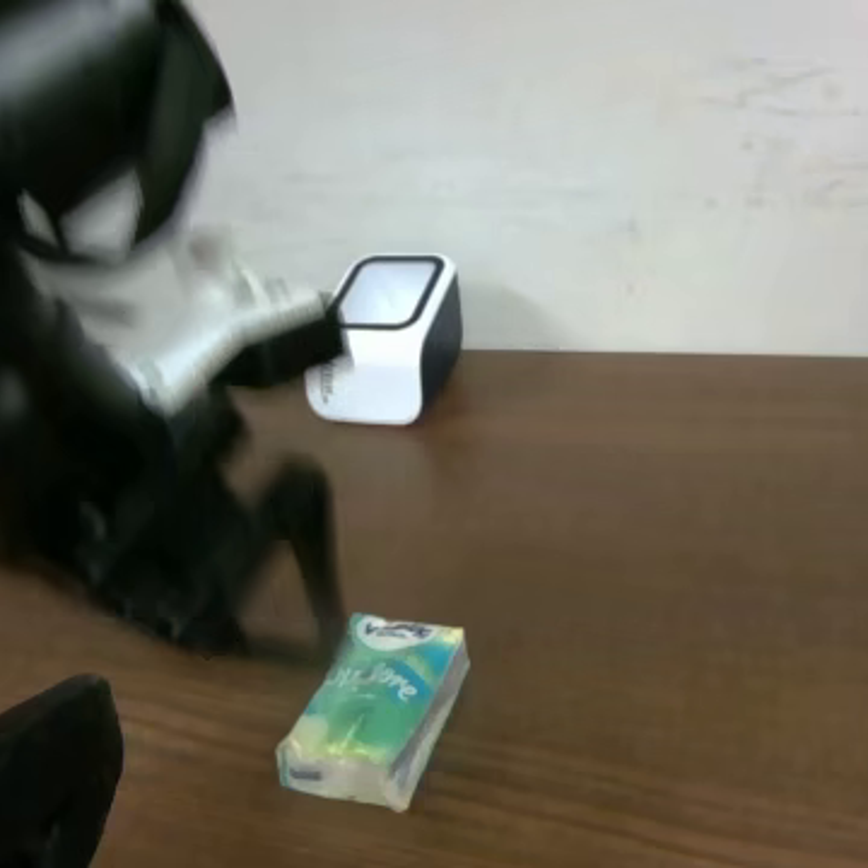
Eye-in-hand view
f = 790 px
the green pack at (x=353, y=751) vertical displacement from end effector boresight, wrist camera ... Down: 0.146m.
side offset from the gripper to the green pack at (x=353, y=751) ... Left: 0.051m.
